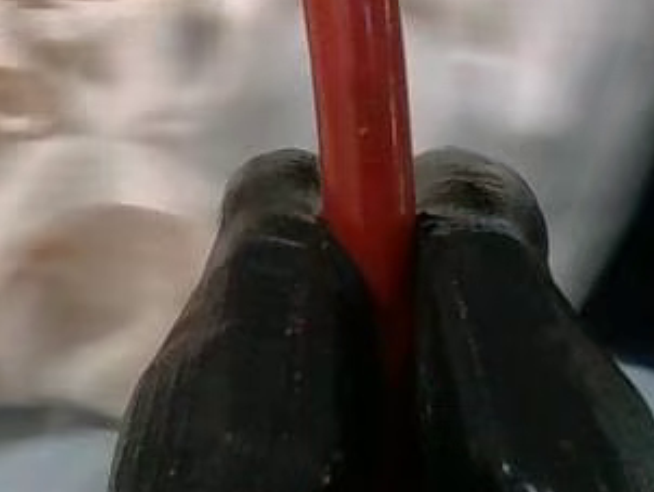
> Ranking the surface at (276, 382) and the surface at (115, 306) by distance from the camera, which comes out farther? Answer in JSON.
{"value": "surface at (115, 306)"}
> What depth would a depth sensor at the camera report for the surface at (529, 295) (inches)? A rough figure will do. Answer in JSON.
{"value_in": 3}
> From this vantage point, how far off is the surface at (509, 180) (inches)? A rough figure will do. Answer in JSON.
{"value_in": 3}
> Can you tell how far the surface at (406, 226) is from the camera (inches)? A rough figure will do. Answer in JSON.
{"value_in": 3}
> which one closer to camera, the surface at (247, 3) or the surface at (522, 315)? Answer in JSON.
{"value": "surface at (522, 315)"}
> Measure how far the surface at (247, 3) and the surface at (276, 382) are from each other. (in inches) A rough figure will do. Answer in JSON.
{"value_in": 5}
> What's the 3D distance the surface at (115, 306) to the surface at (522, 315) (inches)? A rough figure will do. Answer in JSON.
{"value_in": 3}
